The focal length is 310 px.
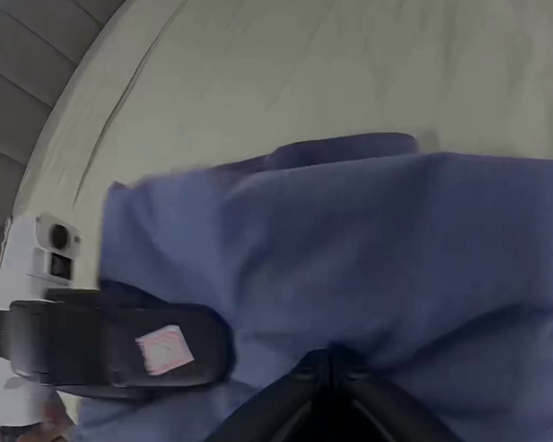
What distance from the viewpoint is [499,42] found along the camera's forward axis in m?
0.120

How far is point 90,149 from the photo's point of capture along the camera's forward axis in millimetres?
343

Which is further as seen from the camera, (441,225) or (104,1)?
(104,1)

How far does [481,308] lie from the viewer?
88 mm

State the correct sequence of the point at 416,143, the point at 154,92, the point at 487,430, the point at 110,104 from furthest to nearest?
the point at 110,104, the point at 154,92, the point at 416,143, the point at 487,430

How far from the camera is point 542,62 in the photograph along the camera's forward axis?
0.342 feet

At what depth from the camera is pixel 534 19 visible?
111mm

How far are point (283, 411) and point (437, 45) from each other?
0.608 ft

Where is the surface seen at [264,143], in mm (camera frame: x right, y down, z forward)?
(-8, -46, 180)

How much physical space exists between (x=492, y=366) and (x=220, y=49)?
0.294 meters

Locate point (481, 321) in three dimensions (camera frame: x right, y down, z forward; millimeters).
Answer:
(70, 36, 88)

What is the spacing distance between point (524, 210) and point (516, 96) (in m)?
0.064

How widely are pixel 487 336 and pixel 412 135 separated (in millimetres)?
95

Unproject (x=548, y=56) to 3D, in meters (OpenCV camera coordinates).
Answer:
(0.137, -0.089, 0.103)

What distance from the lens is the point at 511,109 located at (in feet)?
0.358

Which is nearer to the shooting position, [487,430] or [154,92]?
[487,430]

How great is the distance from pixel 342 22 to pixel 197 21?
0.210m

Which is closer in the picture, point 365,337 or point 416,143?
point 365,337

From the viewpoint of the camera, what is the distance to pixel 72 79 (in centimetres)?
65.7

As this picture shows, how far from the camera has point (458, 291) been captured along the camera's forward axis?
9.4 centimetres

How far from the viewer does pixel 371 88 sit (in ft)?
0.501

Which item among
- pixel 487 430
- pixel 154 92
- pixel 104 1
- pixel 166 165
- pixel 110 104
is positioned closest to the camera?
pixel 487 430

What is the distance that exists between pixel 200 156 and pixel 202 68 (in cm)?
10.3
